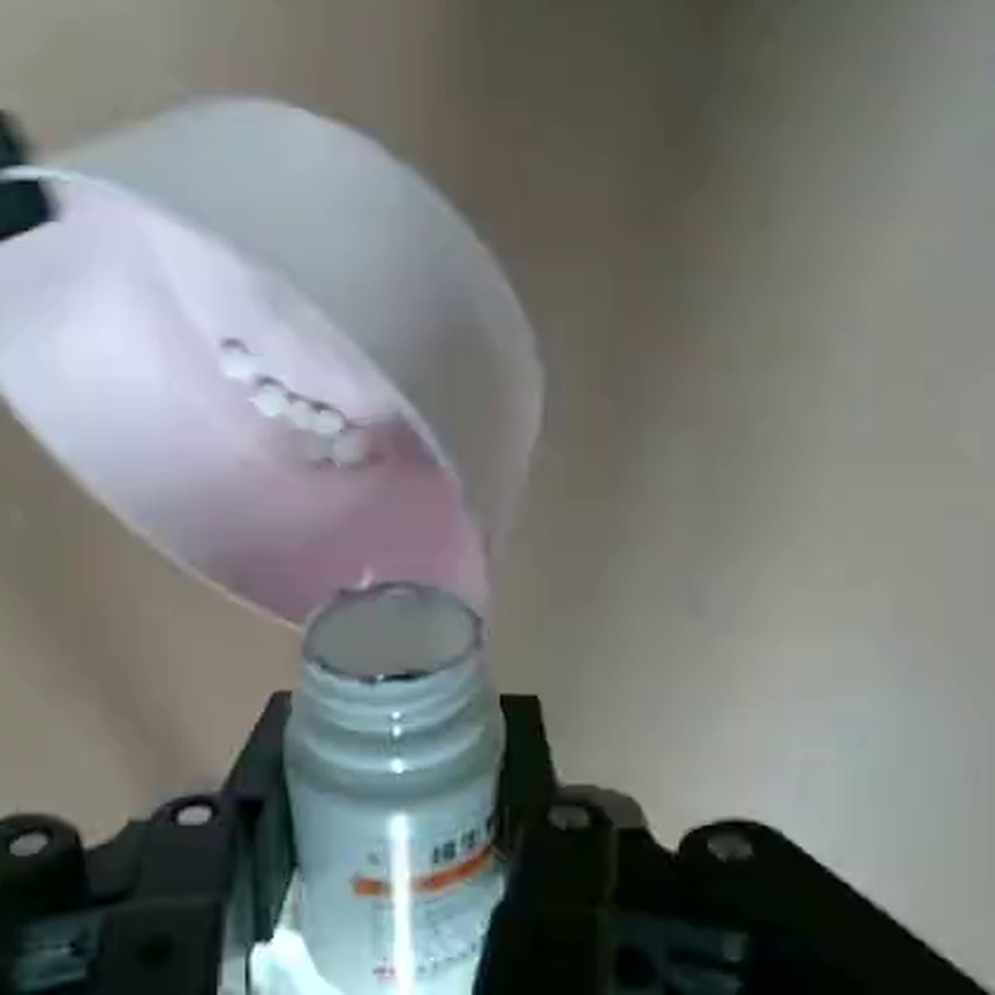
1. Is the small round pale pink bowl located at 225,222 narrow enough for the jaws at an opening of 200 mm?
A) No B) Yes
B
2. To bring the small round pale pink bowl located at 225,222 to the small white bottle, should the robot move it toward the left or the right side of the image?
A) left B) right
B
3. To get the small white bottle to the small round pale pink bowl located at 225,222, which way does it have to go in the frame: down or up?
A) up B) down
A
